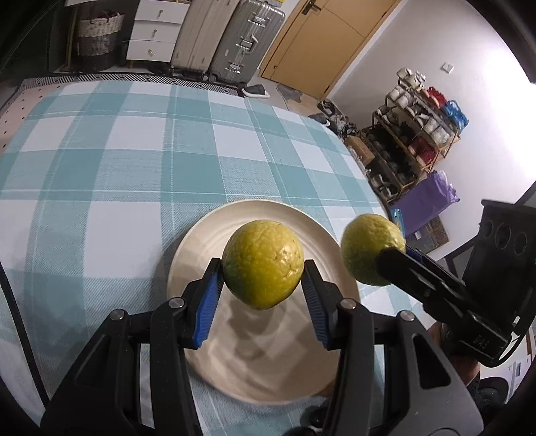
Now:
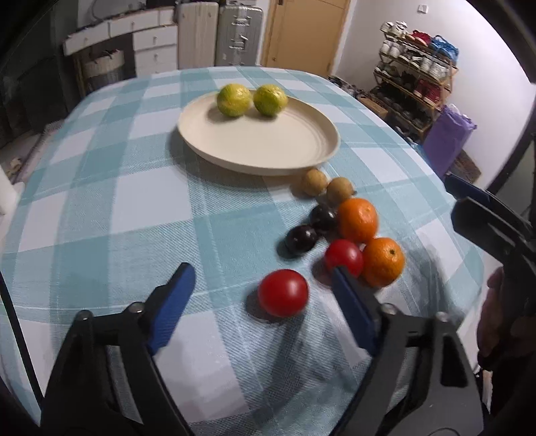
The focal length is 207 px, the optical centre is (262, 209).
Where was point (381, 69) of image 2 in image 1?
[382, 113]
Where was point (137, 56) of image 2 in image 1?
[136, 26]
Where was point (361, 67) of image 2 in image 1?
[361, 100]
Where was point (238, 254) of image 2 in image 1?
out of view
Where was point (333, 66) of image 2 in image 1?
[332, 89]
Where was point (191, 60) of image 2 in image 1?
[190, 46]
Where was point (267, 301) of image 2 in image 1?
out of view
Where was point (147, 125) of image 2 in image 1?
[109, 243]
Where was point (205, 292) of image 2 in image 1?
out of view
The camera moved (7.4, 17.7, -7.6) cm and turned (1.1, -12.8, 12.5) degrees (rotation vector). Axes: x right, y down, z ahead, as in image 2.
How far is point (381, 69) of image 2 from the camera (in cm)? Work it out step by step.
Match in image 1: (382, 113)
Lens distortion: too large to triangulate
Depth ≈ 120.8 cm
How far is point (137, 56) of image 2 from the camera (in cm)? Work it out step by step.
Match in image 1: (136, 26)
Lens distortion: too large to triangulate
Depth ≈ 101.2 cm
